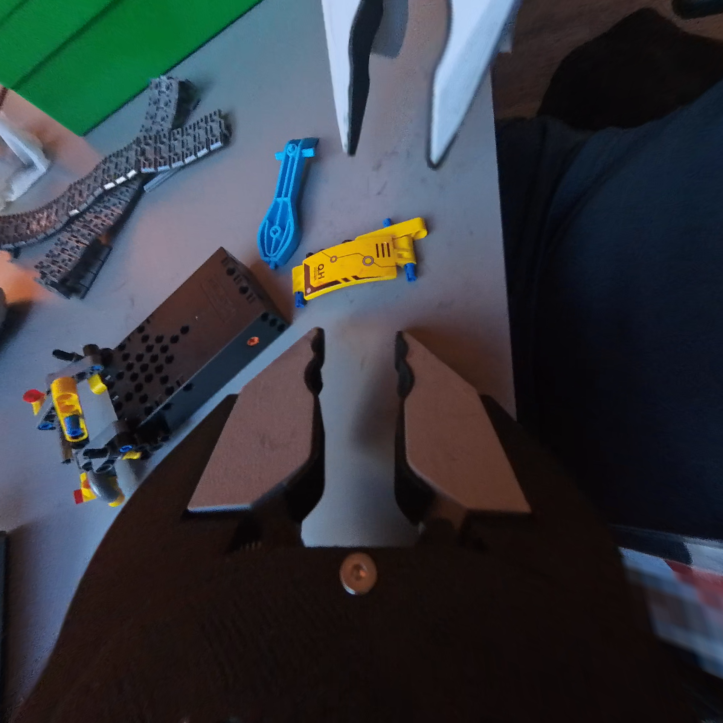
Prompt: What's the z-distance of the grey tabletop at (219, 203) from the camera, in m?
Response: Roughly 0.223 metres

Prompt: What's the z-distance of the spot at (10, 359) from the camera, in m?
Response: Roughly 0.255 metres

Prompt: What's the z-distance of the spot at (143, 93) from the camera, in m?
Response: Roughly 0.295 metres

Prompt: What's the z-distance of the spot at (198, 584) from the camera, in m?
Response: Roughly 0.049 metres

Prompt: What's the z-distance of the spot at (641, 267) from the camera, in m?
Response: Roughly 0.135 metres

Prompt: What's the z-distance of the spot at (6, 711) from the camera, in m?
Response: Roughly 0.171 metres

